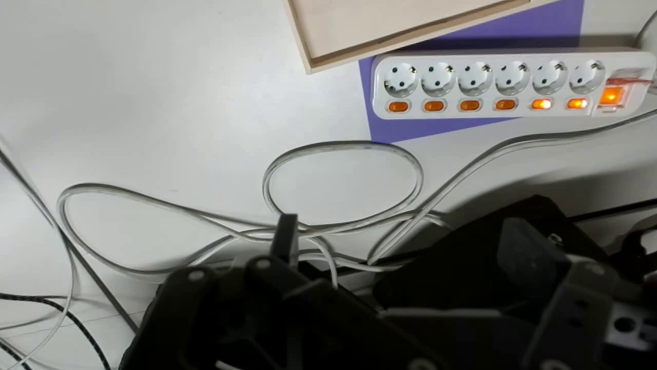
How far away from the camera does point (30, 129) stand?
0.482 metres

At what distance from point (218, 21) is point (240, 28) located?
0.024 metres

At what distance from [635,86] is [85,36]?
2.063 ft

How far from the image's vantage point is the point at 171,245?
582 millimetres

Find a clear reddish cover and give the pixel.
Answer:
(629, 80)

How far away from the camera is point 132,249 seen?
584 millimetres

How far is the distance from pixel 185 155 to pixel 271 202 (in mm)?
133

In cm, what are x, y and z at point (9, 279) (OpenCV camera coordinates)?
(-51.7, 14.9, 60.7)

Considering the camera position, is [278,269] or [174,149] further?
[174,149]

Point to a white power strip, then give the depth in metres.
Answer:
[487,95], 0.434 metres

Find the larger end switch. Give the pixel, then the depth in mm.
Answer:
(610, 95), 438 mm

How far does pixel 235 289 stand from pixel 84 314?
0.697 metres

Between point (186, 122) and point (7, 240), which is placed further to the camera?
point (7, 240)

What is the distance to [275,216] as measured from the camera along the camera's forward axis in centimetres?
56.0

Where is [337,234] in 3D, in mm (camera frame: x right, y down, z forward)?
(11, 74, 580)

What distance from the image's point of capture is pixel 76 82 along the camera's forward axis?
454 millimetres

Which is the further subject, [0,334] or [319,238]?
[0,334]

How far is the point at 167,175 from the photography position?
52.1 cm

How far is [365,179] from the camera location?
53.3 cm

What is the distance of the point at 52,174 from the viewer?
515 millimetres
